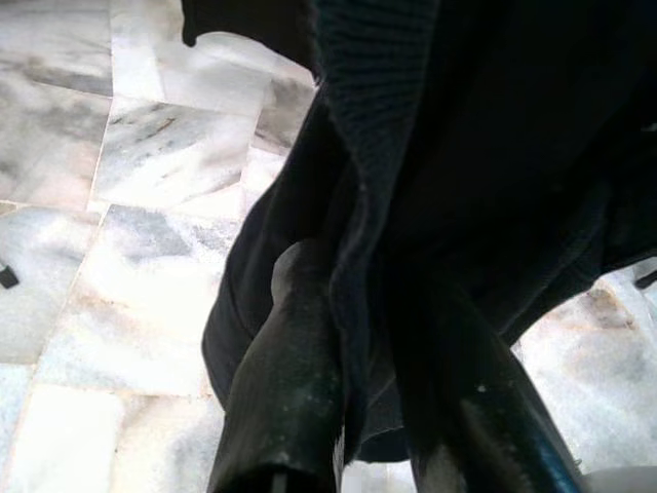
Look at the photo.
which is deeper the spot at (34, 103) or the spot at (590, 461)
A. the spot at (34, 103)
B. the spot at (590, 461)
A
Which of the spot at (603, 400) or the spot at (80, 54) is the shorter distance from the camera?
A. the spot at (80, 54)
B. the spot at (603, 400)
B
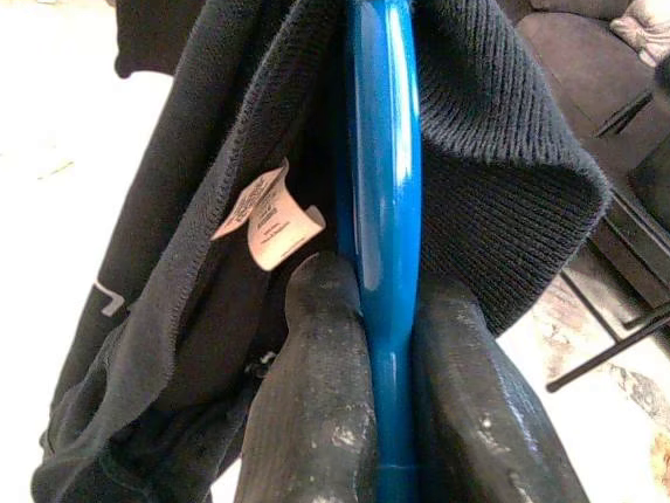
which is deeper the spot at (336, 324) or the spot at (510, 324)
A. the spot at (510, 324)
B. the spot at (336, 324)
A
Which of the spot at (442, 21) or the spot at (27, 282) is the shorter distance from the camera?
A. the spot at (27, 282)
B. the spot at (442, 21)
B
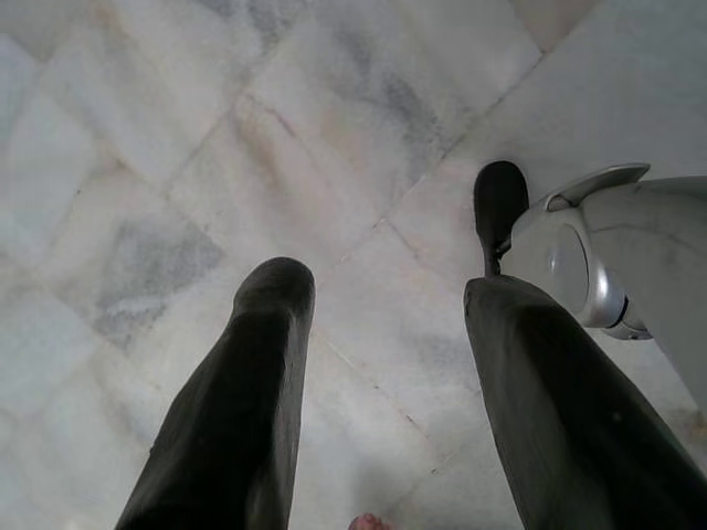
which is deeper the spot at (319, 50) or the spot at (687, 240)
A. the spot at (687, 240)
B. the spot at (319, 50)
B
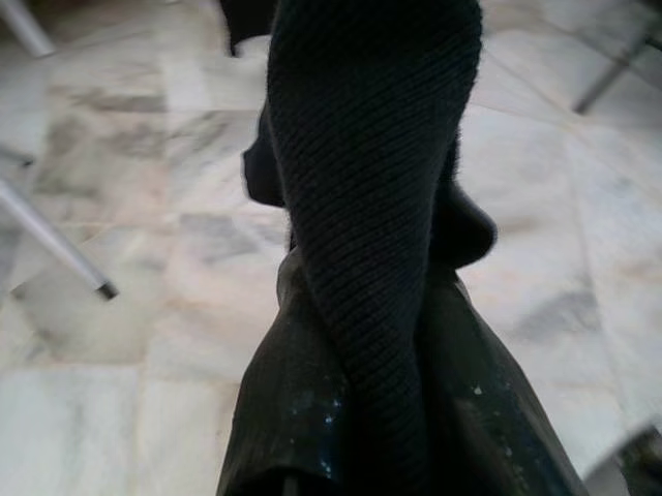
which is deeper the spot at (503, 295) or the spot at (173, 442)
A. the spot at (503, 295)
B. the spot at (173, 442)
A
